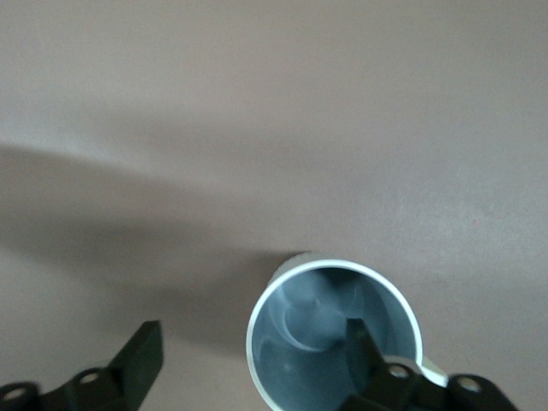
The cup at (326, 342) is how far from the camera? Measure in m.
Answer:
Roughly 0.236 m
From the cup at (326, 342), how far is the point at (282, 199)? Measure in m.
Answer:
Roughly 0.108 m
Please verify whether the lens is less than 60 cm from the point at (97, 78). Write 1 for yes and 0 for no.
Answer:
1
